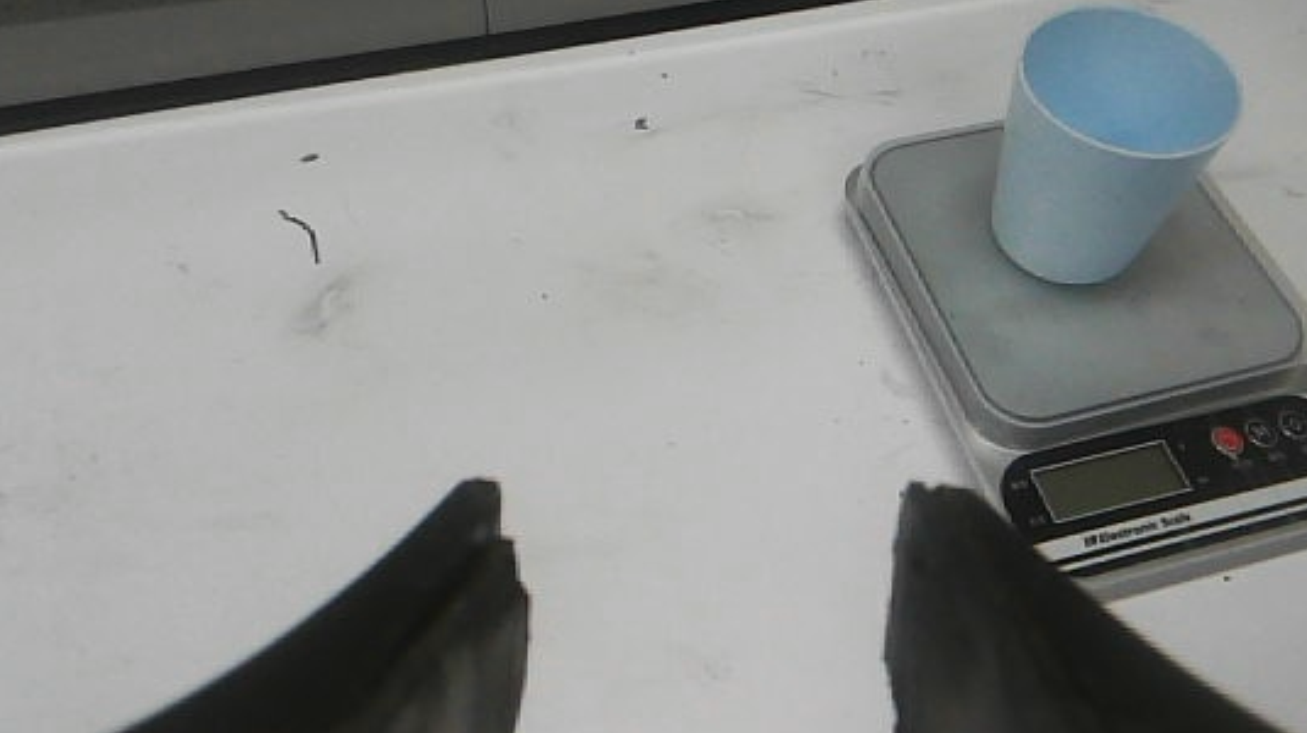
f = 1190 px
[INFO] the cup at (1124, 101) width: 68 mm.
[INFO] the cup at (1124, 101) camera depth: 447 mm.
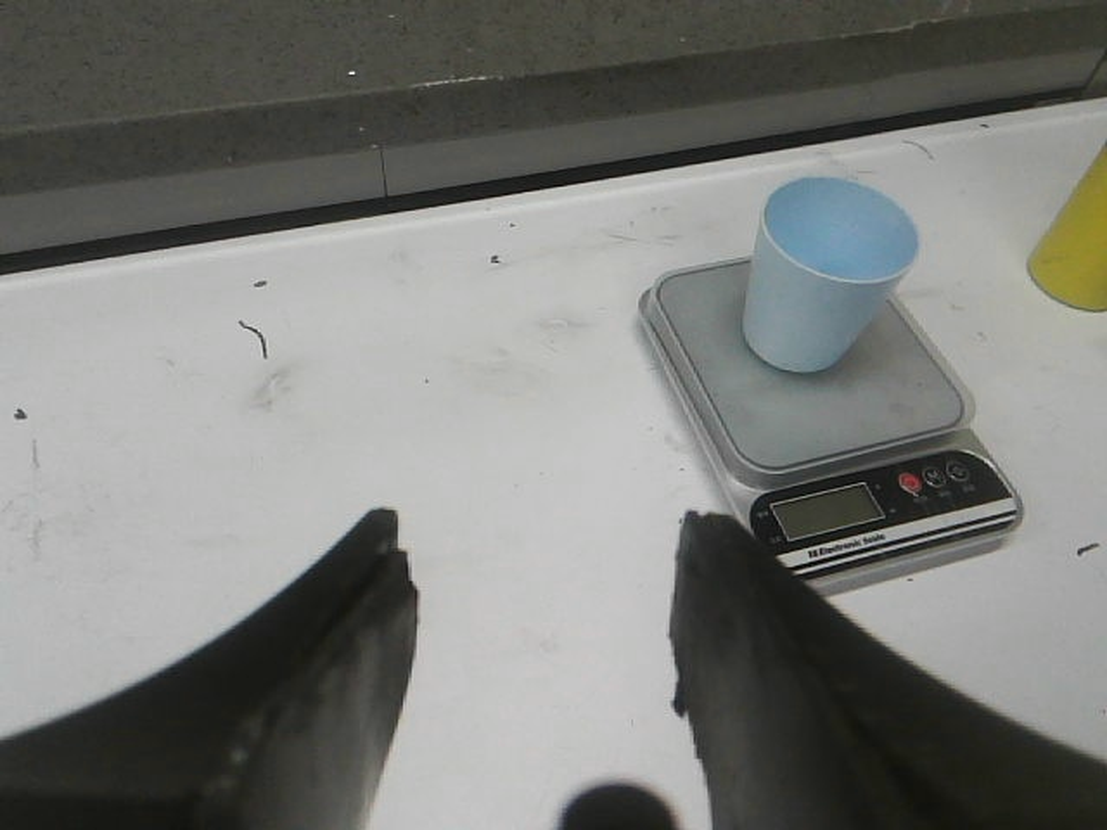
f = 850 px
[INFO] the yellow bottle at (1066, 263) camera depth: 543 mm.
